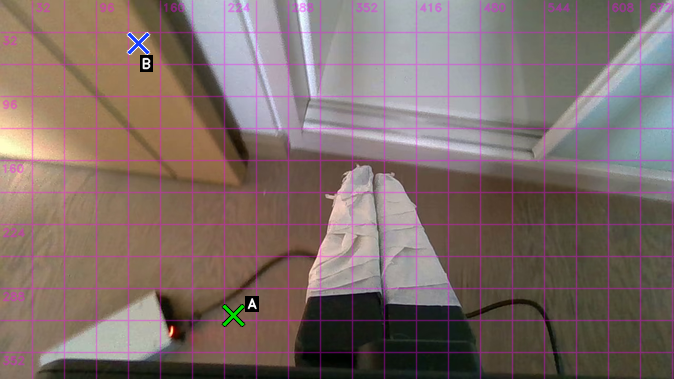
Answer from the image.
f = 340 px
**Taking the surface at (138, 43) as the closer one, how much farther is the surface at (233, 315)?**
approximately 25.1 cm

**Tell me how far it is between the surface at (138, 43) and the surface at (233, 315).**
approximately 50.0 cm

